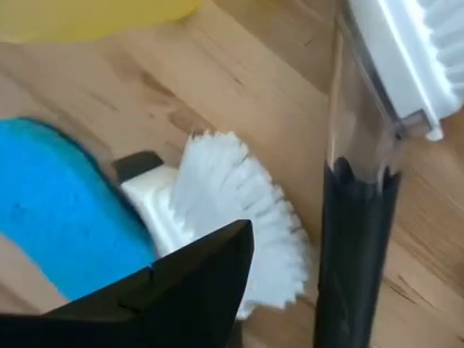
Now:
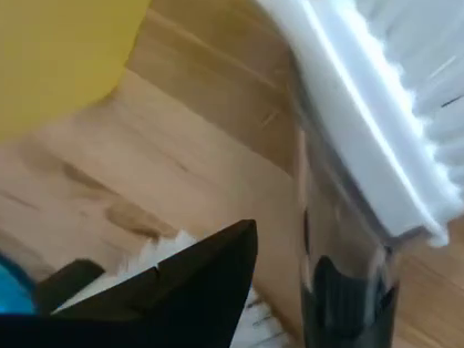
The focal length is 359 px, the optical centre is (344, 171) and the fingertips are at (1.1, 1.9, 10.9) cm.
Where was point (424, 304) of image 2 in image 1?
[418, 213]
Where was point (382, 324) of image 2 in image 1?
[386, 199]
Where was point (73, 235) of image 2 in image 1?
[142, 134]
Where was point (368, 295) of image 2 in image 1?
[378, 176]
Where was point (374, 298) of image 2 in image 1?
[382, 179]
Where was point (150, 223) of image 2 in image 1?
[204, 127]
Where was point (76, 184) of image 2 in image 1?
[151, 90]
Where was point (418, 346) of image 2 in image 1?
[409, 251]
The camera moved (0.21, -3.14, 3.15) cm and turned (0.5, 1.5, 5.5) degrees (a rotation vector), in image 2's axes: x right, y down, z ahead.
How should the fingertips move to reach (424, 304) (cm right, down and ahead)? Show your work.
Match in image 1: (418, 213)
Lens distortion: small
With the camera's turn undone = (418, 213) rotated by (-0.5, -1.5, -5.5) degrees = (412, 209)
Parallax in y = 209 - 304 = -95 px
Pixels from centre = 209 - 171 = 38 px
Depth = (focal length * move down - pixels from centre * move ahead) / parallax = (359 * (-3.14) - 38 * 3.15) / (-95) = (-1127.26 - 119.7) / (-95) = -1246.96 / (-95) = 13.1 cm
Right of the camera = (x - centre x) * depth / focal length = (424 - 344) * 13.1 / 359 = 2.9 cm
Down from the camera = (y - centre y) * depth / focal length = (304 - 171) * 13.1 / 359 = 4.9 cm
From the fingertips = (right, down, depth) - fingertips = (2.9, 4.9, 13.1) - (1.1, 1.9, 10.9) = (1.8, 3.0, 2.2) cm
If I closed now, would that point be between the fingertips? no
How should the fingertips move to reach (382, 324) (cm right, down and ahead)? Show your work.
Match in image 1: (386, 199)
Lens distortion: small
With the camera's turn undone = (386, 199) rotated by (-0.5, -1.5, -5.5) degrees = (379, 198)
Parallax in y = 198 - 324 = -126 px
Pixels from centre = 198 - 171 = 27 px
Depth = (focal length * move down - pixels from centre * move ahead) / parallax = (359 * (-3.14) - 27 * 3.15) / (-126) = (-1127.26 - 85.05) / (-126) = -1212.31 / (-126) = 9.6 cm
Right of the camera = (x - centre x) * depth / focal length = (382 - 344) * 9.6 / 359 = 1.0 cm
Down from the camera = (y - centre y) * depth / focal length = (324 - 171) * 9.6 / 359 = 4.1 cm
From the fingertips = (right, down, depth) - fingertips = (1.0, 4.1, 9.6) - (1.1, 1.9, 10.9) = (-0.1, 2.2, -1.3) cm
If I closed now, would that point be between the fingertips? maybe
